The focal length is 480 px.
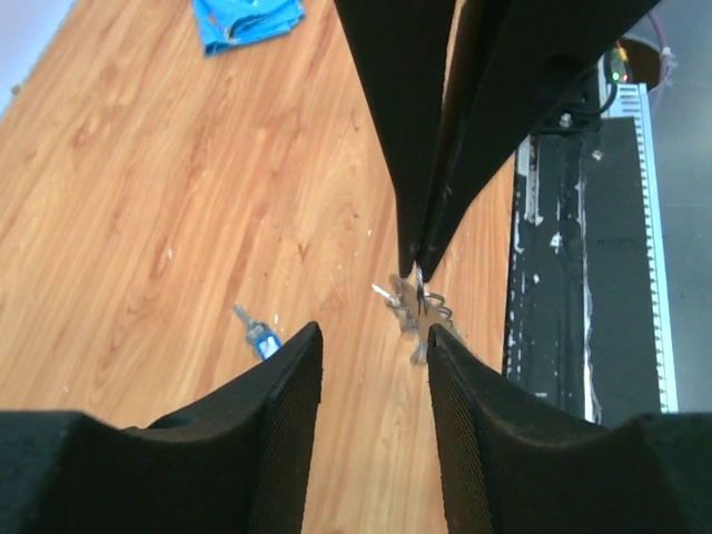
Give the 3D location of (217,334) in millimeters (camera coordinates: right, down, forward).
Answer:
(-134, 65, 468)

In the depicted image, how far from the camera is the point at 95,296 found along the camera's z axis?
0.518 m

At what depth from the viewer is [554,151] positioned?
48.6 cm

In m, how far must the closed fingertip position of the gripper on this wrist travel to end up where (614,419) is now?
0.305

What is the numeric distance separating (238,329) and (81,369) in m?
0.164

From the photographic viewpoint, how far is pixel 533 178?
480mm

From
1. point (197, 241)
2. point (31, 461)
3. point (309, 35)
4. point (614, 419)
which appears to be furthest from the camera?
point (309, 35)

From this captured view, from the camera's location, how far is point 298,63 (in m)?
0.625

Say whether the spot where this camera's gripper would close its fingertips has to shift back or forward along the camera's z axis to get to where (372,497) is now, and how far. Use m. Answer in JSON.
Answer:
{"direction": "forward", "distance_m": 0.226}

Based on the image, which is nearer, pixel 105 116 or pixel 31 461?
pixel 31 461

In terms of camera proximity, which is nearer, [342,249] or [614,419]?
[614,419]

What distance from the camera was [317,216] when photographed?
1.667 ft

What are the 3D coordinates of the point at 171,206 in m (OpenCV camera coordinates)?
(-0.210, -0.069, 0.555)

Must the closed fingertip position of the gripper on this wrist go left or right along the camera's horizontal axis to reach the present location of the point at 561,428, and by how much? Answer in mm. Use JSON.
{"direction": "right", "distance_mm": 25}

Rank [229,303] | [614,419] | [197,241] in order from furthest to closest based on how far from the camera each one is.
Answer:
[197,241]
[229,303]
[614,419]

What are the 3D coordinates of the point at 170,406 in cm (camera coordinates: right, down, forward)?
(-17.0, 12.8, 44.4)

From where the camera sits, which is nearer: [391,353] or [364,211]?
[391,353]

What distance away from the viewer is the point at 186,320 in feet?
1.582

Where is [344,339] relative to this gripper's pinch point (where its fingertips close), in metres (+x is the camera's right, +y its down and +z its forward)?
(-0.015, 0.047, 0.290)

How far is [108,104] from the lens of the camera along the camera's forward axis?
66.3 cm

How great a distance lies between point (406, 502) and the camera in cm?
36.8

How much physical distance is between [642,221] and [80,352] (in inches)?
22.03

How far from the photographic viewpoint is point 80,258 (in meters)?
0.547

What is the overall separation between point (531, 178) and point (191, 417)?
0.465 m

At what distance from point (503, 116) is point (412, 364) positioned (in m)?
0.351

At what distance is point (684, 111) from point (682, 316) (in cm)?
23.0

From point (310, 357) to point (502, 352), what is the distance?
1.033 ft
